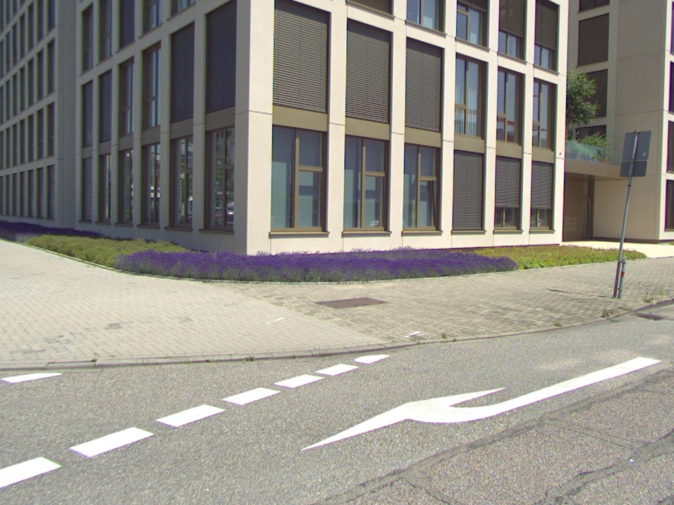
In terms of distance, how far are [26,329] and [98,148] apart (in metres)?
20.1

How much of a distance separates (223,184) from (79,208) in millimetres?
14498

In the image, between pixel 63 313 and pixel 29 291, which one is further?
pixel 29 291

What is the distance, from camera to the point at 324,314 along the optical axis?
9001 mm

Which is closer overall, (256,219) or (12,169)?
(256,219)

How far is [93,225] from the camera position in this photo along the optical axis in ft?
85.2

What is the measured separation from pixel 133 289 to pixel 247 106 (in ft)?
21.4

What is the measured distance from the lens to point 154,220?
2087 centimetres

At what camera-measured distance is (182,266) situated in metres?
12.2

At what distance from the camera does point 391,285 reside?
12.4m

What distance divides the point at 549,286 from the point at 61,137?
28.0 metres

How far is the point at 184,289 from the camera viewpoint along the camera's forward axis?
425 inches

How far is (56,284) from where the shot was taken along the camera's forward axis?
36.3ft

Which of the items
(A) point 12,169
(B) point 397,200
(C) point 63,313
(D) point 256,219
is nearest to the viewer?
(C) point 63,313

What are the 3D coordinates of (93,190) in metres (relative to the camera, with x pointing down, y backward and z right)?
(-2.76, -25.87, -11.28)

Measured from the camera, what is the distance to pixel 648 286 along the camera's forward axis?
1338 centimetres

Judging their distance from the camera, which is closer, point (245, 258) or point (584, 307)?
point (584, 307)

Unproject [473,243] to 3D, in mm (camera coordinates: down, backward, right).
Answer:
(-354, -21876, 5332)

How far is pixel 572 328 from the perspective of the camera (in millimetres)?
8872

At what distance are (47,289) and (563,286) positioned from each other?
11.1m

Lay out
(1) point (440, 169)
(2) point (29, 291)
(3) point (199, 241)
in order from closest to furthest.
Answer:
1. (2) point (29, 291)
2. (3) point (199, 241)
3. (1) point (440, 169)

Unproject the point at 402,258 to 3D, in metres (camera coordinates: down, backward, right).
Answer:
(0.17, -15.23, 1.77)

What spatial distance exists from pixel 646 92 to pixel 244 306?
33.8 metres
